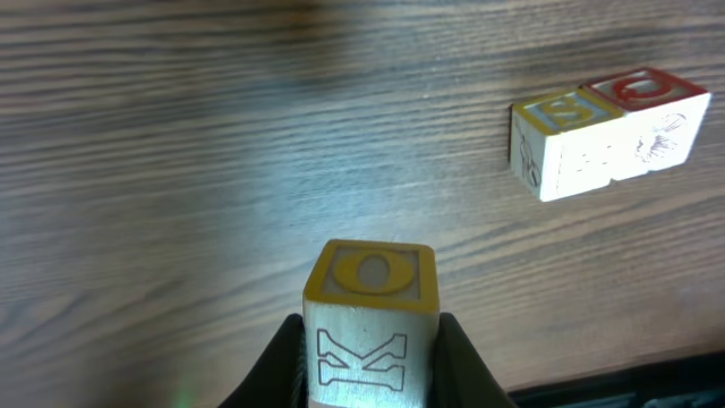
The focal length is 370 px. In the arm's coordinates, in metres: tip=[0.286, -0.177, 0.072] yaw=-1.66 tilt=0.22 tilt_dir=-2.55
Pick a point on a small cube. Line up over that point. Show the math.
Small cube: at (663, 102)
Where the gripper would land: (360, 335)
Error right in the picture ≈ 0.115 m
Error up in the picture ≈ 0.037 m
Picture right, in the arm's axes = (cos(yaw), sin(yaw)) = (cos(-1.66), sin(-1.66)) = (-0.089, -0.996)
Picture up, in the arm's axes = (-sin(yaw), cos(yaw)) = (0.996, -0.089)
Move = error right × picture right + error up × picture up = 0.115 × (-0.089, -0.996) + 0.037 × (0.996, -0.089) = (0.027, -0.118) m
Goal = tip + move = (0.286, -0.177) + (0.027, -0.118) = (0.313, -0.295) m
Distance to move = √(0.027² + (-0.118)²) = 0.121 m
Already lined up (within 0.02 m)? 0.121 ≥ 0.02, so no
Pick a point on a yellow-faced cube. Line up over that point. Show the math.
Yellow-faced cube: at (370, 289)
Where the gripper would land: (360, 335)
Error right in the picture ≈ 0.001 m
Error up in the picture ≈ 0.019 m
Picture right, in the arm's axes = (cos(yaw), sin(yaw)) = (cos(-1.66), sin(-1.66)) = (-0.089, -0.996)
Picture up, in the arm's axes = (-sin(yaw), cos(yaw)) = (0.996, -0.089)
Move = error right × picture right + error up × picture up = 0.001 × (-0.089, -0.996) + 0.019 × (0.996, -0.089) = (0.019, -0.003) m
Goal = tip + move = (0.286, -0.177) + (0.019, -0.003) = (0.305, -0.180) m
Distance to move = √(0.019² + (-0.003)²) = 0.019 m
Already lined up (within 0.02 m)? 0.019 < 0.02, so yes
